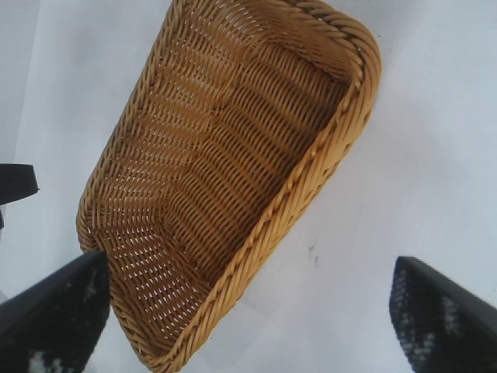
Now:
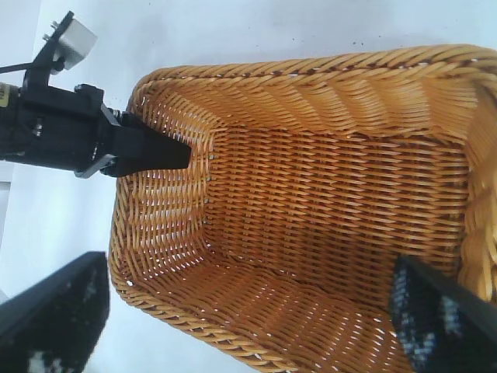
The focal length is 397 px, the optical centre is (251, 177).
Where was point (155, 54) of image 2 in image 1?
hidden
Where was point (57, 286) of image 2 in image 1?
on the gripper
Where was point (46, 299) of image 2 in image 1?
on the gripper
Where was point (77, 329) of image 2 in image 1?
on the gripper
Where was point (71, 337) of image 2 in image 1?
on the gripper
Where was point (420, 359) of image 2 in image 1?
on the gripper
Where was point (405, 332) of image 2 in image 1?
on the gripper
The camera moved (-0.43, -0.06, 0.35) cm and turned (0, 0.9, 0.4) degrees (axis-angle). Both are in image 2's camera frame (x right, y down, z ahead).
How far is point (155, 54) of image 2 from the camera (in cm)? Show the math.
Same point in image 1: hidden, so can't triangulate
Estimated depth: about 43.8 cm
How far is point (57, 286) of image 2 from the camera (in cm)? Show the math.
Same point in image 1: it moves with the camera, so can't triangulate
Estimated depth: about 9.4 cm
